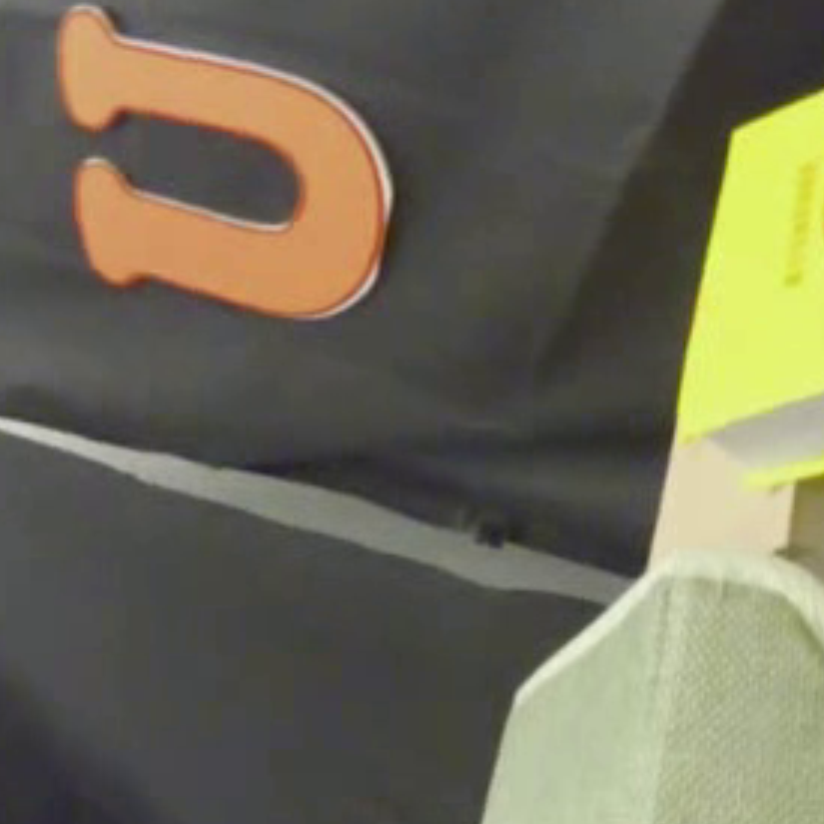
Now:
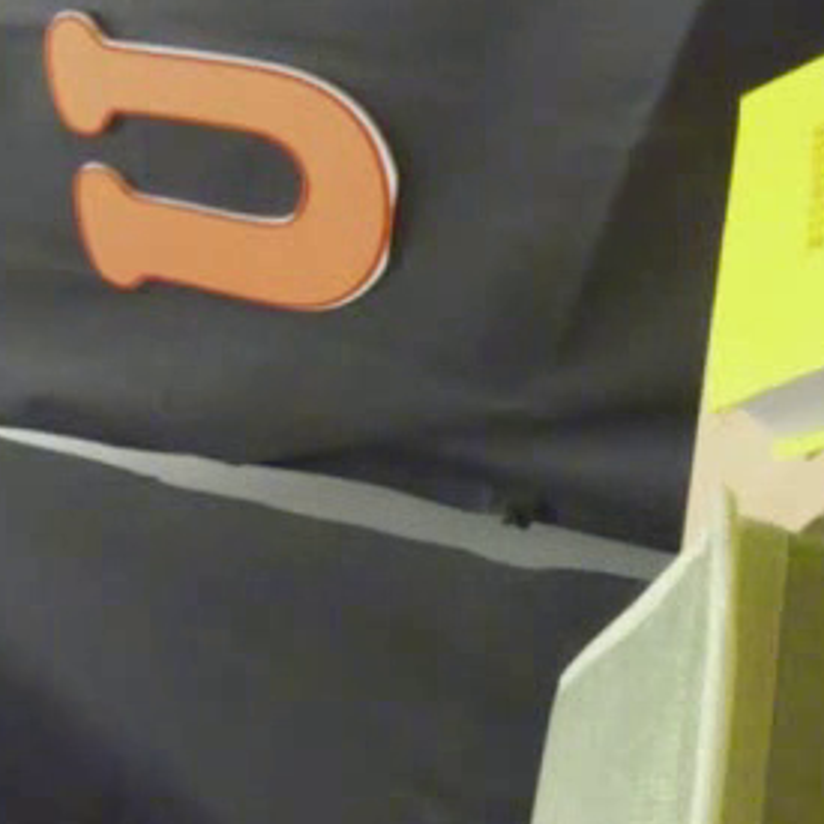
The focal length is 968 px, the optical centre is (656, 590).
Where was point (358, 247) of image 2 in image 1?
[348, 258]
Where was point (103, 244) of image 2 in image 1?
[98, 239]
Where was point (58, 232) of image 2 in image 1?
[55, 224]
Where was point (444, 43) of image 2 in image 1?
[448, 60]
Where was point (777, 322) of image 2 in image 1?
[751, 355]
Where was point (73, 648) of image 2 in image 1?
[39, 641]
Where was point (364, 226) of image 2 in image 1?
[355, 238]
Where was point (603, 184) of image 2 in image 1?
[594, 209]
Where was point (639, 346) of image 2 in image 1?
[615, 373]
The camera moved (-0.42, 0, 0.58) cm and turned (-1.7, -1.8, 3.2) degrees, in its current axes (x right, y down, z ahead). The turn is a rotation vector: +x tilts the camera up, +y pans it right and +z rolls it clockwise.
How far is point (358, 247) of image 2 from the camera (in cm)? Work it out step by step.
Match in image 1: (348, 258)
Lens distortion: too large to triangulate
Estimated depth ≈ 68.8 cm
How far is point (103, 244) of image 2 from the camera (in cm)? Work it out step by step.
Match in image 1: (98, 239)
Lens distortion: too large to triangulate
Estimated depth ≈ 71.2 cm
